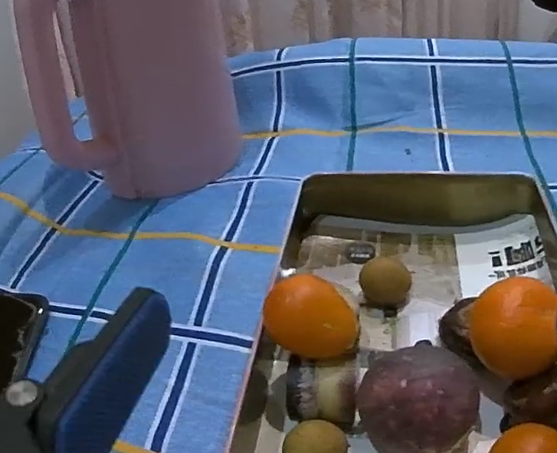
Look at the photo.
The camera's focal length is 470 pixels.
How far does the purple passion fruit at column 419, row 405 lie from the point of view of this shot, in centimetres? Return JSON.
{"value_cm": 16.3}
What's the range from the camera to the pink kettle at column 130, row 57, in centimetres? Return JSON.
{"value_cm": 31.5}
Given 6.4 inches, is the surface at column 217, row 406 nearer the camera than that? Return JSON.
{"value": false}
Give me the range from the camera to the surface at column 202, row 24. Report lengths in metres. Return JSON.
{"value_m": 0.333}
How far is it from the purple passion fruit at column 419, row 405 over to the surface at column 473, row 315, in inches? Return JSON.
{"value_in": 2.0}
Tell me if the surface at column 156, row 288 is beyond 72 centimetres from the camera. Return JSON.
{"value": false}
